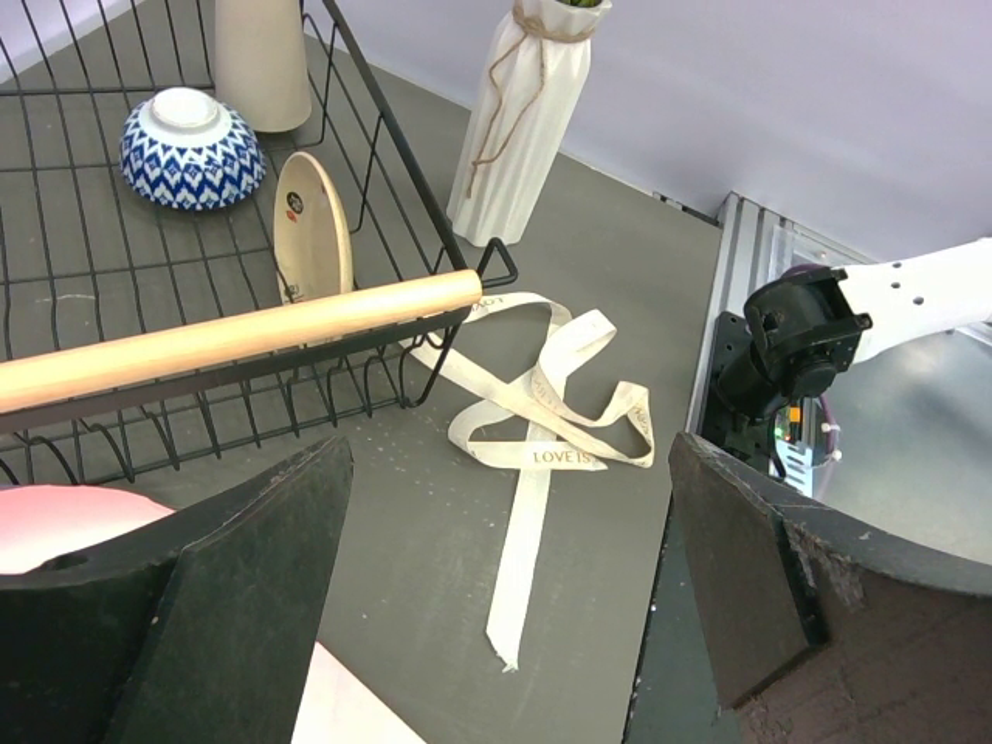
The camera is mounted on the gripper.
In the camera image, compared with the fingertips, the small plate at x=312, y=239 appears higher.
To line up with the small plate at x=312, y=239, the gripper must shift left.
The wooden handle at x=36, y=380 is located 19.8 cm from the end effector's fingertips.
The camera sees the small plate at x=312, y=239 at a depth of 46.7 cm.
